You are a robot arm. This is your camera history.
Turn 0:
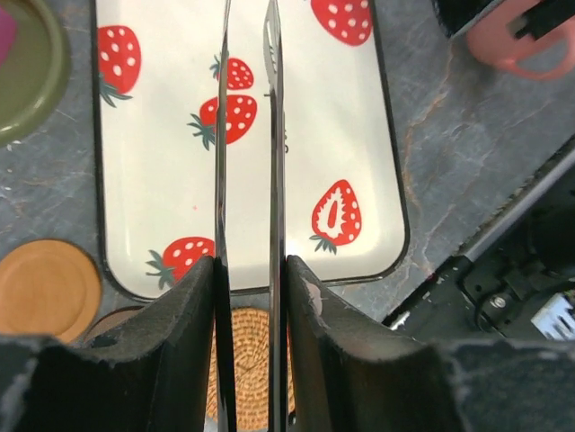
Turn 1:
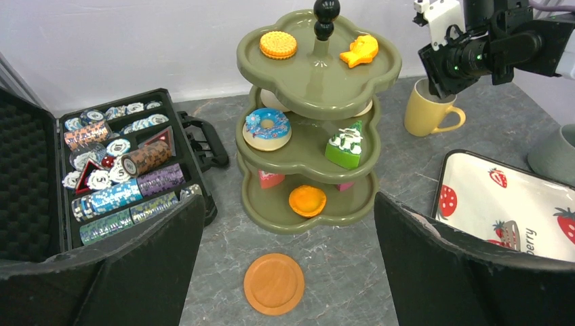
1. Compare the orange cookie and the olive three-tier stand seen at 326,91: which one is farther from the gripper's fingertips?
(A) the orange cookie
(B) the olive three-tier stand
A
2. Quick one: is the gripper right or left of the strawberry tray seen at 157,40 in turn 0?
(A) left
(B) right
B
